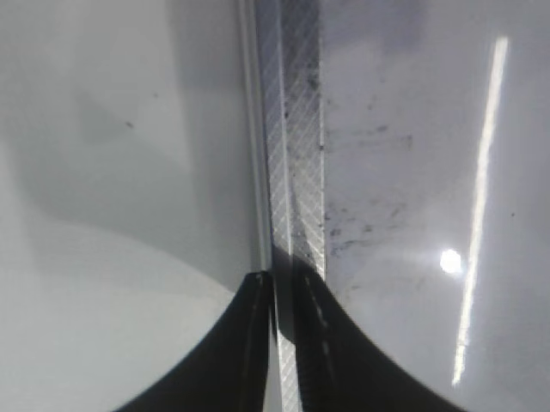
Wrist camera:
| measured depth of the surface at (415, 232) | 5.0 inches |
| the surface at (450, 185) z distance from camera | 4.9 inches |
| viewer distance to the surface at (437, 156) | 4.7 inches |
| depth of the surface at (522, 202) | 5.3 inches |
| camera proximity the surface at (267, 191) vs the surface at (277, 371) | the surface at (267, 191) |
